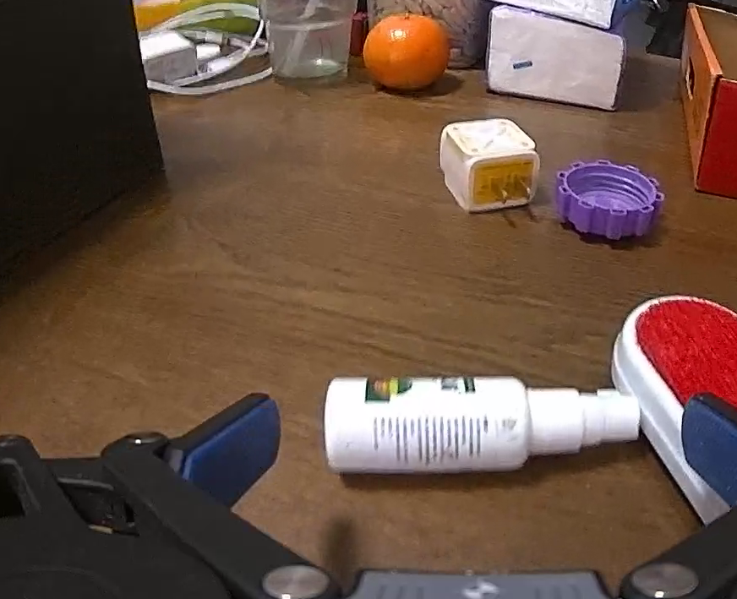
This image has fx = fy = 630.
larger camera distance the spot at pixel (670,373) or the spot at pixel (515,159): the spot at pixel (515,159)
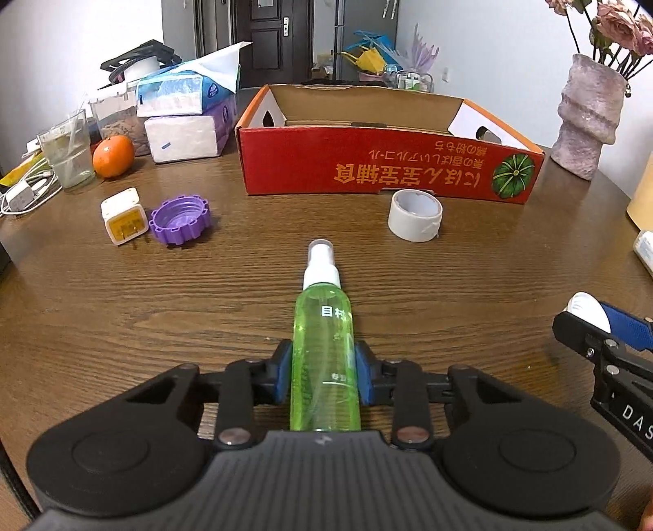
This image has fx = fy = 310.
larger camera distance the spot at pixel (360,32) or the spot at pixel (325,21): the spot at pixel (325,21)
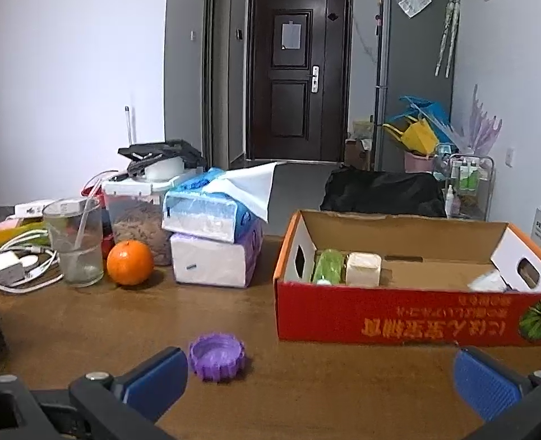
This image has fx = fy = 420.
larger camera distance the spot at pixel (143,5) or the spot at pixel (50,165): the spot at pixel (50,165)
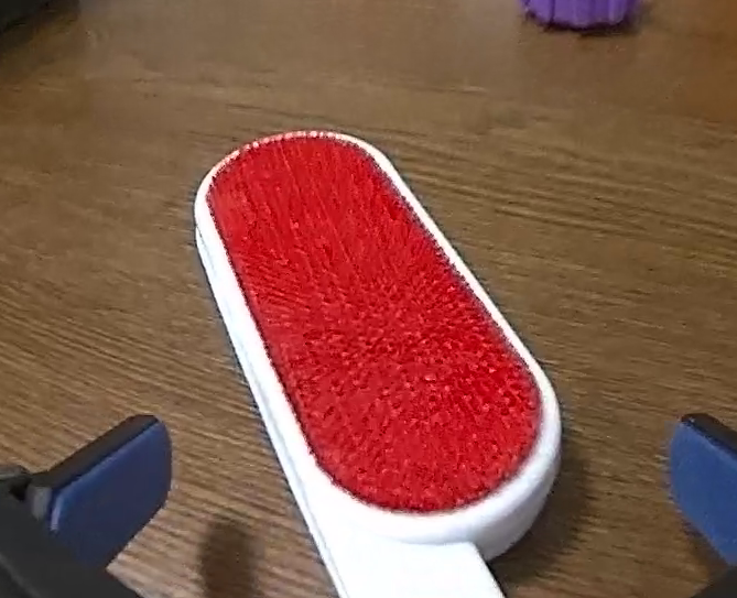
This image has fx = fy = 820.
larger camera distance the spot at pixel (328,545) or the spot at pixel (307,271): the spot at pixel (307,271)
